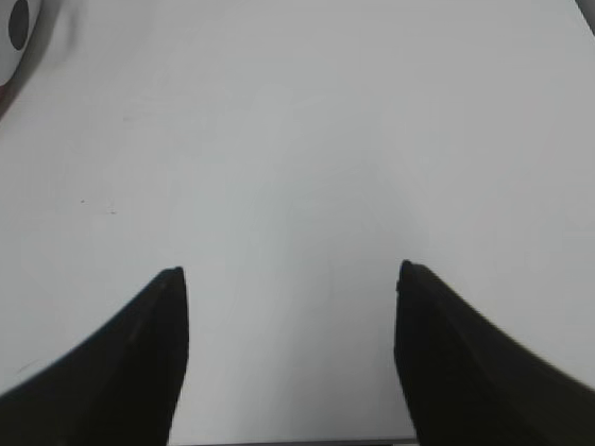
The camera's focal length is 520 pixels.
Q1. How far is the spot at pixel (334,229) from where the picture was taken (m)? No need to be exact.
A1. 0.39 metres

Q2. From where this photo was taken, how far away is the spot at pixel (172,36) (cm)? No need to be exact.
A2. 51 centimetres

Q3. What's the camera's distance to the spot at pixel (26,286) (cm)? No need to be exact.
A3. 38 centimetres

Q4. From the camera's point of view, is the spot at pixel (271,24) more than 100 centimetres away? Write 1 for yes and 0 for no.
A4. 0

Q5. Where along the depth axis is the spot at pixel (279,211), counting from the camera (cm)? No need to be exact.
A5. 40 centimetres

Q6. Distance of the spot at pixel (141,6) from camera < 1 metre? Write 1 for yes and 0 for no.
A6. 1

